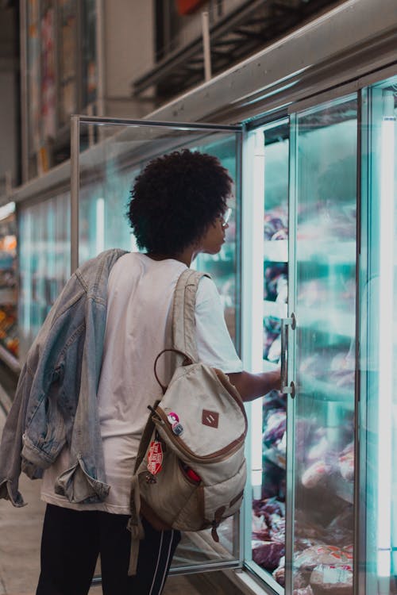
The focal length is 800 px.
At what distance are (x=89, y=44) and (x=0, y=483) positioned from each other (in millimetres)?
8895

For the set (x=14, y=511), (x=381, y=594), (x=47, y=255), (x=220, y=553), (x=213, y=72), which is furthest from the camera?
(x=213, y=72)

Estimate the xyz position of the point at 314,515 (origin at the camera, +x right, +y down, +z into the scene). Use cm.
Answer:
(39, 73, 271)

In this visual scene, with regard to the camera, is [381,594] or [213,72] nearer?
[381,594]

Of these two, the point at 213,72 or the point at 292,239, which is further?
the point at 213,72

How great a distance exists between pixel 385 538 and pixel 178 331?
0.95 meters

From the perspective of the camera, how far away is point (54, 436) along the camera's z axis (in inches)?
79.7

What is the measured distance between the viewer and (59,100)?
11.2 meters

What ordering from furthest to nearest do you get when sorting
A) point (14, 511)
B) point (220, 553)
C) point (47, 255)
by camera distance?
1. point (47, 255)
2. point (14, 511)
3. point (220, 553)

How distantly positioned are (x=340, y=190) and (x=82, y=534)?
1.38m

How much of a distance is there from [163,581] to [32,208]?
21.6ft

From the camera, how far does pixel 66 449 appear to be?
203 centimetres

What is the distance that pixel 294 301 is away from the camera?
8.84ft

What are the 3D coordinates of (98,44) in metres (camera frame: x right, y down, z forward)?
(-1.22, -3.07, 9.77)

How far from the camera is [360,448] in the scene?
227 cm

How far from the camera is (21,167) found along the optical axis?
813 inches

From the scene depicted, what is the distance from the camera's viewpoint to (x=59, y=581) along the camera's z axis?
2018mm

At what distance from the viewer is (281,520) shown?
3814 millimetres

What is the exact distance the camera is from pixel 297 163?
2672mm

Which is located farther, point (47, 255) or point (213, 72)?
point (213, 72)

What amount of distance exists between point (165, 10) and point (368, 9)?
28.9 feet

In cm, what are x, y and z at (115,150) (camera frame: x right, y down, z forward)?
(-33, -59, 325)

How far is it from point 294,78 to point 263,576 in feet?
6.20
